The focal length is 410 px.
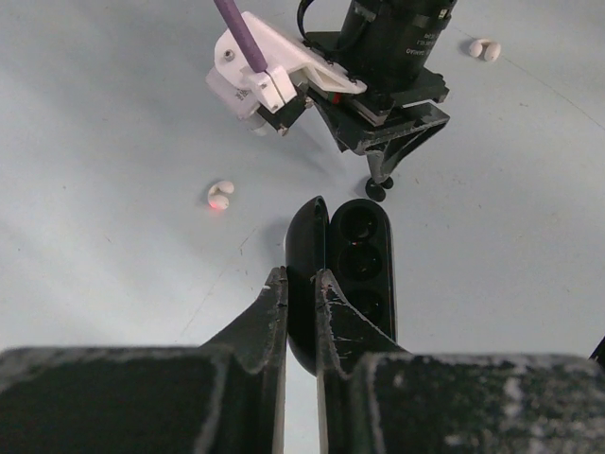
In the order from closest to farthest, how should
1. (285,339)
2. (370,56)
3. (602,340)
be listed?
(285,339)
(370,56)
(602,340)

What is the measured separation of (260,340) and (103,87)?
1.322 feet

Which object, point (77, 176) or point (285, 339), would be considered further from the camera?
point (77, 176)

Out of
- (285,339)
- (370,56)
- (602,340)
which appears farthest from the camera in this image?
(602,340)

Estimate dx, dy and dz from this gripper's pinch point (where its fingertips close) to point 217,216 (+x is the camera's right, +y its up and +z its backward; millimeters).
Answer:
(-80, 29, -234)

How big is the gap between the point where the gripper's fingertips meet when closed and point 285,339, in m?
0.064

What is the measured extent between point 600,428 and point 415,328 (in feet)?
1.158

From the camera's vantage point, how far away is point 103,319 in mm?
378

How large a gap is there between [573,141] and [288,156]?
270 millimetres

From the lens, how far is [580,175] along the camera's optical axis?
1.230 ft

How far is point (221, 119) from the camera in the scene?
39.3cm

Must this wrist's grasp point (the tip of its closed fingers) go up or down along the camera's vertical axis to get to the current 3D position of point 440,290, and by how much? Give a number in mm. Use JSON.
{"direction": "down", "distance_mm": 39}

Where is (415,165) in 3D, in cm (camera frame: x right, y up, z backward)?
(10.6, 5.8, -38.1)

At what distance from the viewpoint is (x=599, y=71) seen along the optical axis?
15.11 inches

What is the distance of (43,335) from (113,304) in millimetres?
72

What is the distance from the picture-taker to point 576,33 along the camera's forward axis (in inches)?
15.29

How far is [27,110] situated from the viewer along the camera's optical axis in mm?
402

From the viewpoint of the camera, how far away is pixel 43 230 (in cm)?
38.9

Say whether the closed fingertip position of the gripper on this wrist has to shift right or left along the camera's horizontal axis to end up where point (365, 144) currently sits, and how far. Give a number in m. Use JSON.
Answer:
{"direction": "right", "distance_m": 0.036}

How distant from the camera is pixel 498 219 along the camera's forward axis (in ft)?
1.225

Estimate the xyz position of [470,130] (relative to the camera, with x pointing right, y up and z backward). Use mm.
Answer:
(160, 91, -383)

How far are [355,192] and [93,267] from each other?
0.256 metres

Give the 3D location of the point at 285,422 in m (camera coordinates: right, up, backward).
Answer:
(-0.002, -0.027, -0.057)

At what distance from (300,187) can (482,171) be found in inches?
6.78

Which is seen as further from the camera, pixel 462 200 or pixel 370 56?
pixel 462 200

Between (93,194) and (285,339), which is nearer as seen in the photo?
(285,339)

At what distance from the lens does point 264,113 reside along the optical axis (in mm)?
204
